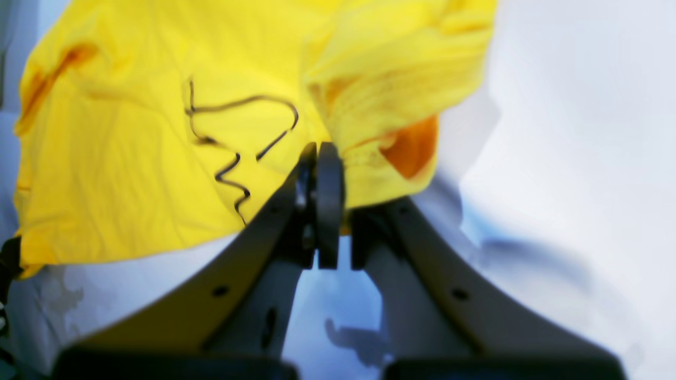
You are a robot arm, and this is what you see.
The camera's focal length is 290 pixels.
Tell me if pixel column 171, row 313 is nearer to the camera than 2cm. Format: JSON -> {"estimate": false}
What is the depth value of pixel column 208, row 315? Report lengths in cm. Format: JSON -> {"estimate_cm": 5.2}
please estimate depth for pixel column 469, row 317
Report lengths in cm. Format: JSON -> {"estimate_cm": 5.2}
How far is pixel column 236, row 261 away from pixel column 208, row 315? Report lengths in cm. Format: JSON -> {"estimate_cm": 1.5}
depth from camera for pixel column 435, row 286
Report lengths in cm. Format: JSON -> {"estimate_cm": 5.9}
